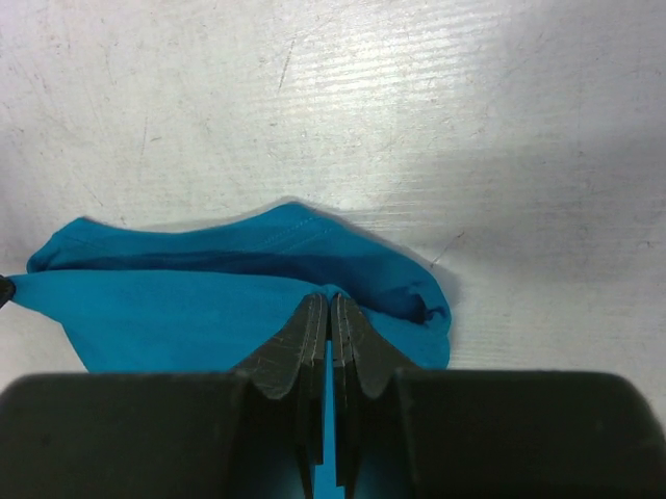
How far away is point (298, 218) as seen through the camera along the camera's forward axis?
188mm

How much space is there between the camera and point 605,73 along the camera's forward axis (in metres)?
0.128

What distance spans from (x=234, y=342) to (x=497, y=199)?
151 millimetres

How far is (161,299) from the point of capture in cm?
22.2

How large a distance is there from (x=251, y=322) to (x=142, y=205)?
0.090 meters

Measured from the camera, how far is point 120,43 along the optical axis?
190mm

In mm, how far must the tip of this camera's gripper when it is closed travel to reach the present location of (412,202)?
55

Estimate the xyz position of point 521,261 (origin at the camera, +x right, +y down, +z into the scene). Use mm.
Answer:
(75, 5, 160)

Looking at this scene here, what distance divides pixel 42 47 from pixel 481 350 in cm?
26.3

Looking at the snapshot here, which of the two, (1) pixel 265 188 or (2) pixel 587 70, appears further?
(1) pixel 265 188

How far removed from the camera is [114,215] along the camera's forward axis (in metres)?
0.236

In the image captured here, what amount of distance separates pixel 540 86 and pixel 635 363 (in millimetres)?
113

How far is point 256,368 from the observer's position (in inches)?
3.12

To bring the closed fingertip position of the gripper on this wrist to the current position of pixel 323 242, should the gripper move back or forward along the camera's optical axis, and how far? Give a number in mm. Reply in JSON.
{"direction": "forward", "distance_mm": 37}

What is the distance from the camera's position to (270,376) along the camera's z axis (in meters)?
0.074

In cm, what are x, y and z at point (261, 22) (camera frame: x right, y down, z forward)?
(-2.7, -9.0, 16.2)

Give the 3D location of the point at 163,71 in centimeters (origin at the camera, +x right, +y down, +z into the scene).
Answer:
(-7.7, -8.2, 18.7)

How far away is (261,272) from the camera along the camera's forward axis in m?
0.206

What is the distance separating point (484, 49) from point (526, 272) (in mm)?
84

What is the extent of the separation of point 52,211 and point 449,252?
0.795 feet

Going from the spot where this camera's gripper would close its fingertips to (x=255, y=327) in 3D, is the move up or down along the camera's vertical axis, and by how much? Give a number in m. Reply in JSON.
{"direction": "down", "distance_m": 0.022}

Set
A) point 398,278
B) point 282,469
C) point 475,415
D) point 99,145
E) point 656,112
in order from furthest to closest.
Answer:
1. point 99,145
2. point 398,278
3. point 656,112
4. point 282,469
5. point 475,415

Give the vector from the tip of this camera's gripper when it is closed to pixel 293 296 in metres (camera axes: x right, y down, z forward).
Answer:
(-0.014, 0.004, 0.042)

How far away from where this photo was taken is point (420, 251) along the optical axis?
0.174 meters

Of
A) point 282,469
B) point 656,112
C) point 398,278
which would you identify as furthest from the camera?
point 398,278

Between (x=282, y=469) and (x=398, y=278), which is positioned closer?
(x=282, y=469)

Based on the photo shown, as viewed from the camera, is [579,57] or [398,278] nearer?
[579,57]
